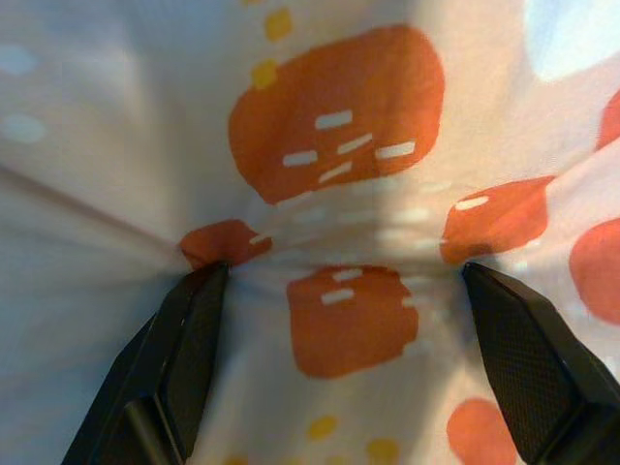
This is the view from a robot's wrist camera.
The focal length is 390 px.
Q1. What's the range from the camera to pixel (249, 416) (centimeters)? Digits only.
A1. 9.2

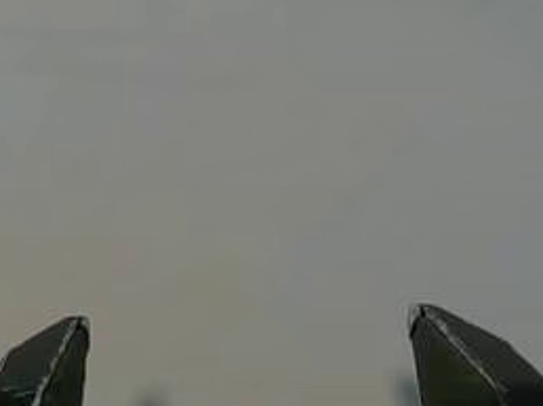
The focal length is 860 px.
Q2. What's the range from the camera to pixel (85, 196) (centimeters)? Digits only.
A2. 18.7

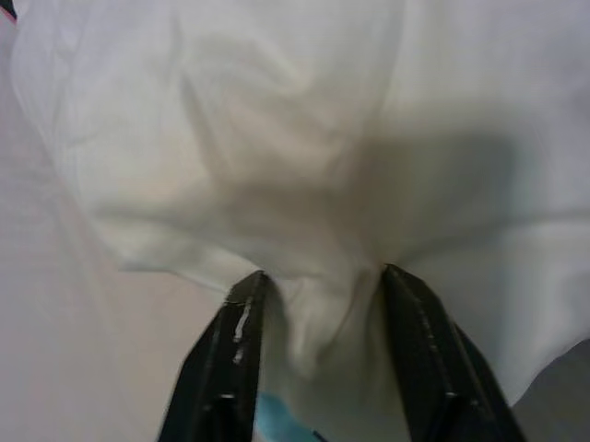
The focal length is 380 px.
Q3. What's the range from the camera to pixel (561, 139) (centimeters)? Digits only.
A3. 9.4

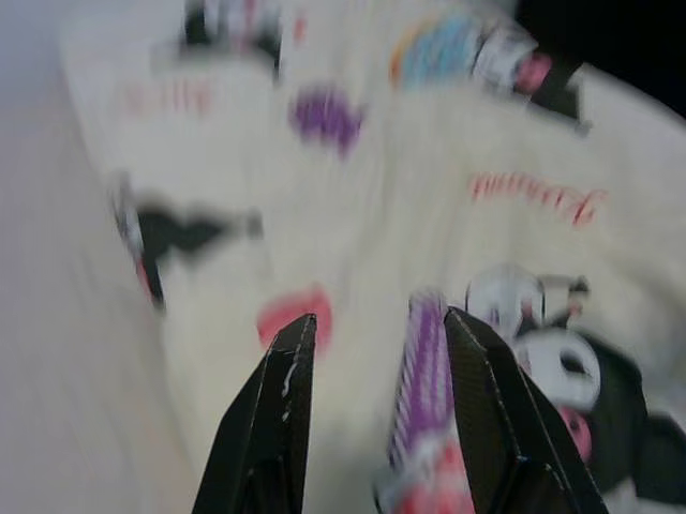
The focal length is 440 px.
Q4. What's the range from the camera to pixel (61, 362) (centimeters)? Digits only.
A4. 43.4

